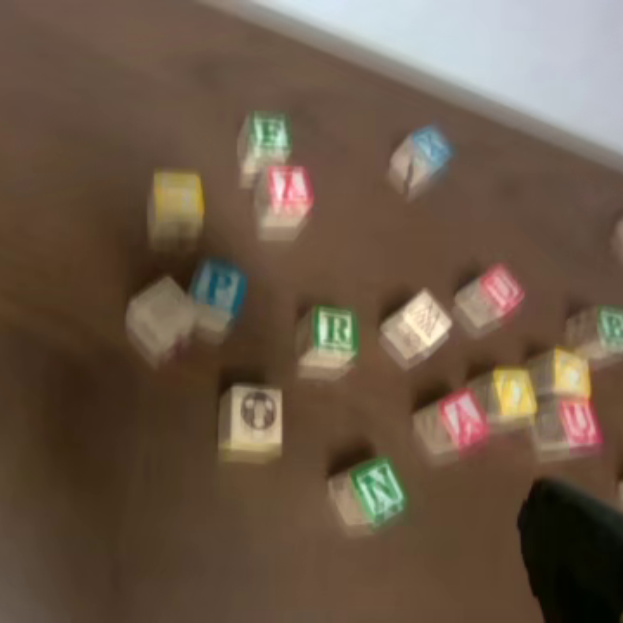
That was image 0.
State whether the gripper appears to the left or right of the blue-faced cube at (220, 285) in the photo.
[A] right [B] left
A
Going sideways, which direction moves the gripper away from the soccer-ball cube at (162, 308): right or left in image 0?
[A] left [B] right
B
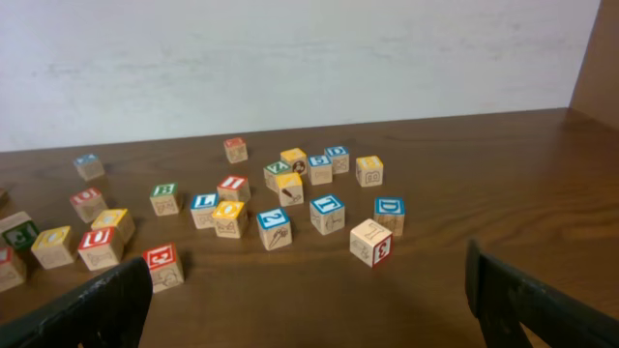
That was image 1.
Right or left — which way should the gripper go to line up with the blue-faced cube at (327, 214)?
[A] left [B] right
B
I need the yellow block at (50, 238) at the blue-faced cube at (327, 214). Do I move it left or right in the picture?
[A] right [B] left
A
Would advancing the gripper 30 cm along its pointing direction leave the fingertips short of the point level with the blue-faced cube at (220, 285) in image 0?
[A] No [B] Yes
A
